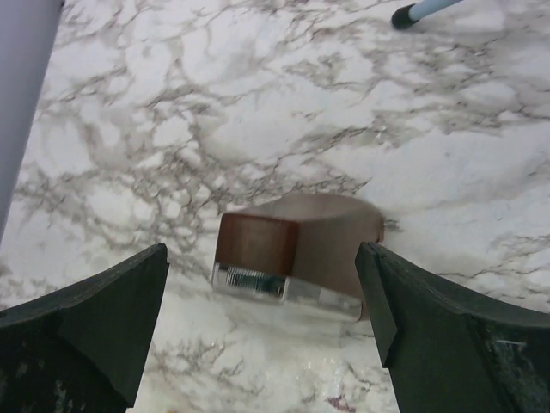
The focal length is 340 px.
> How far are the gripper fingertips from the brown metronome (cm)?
1.2cm
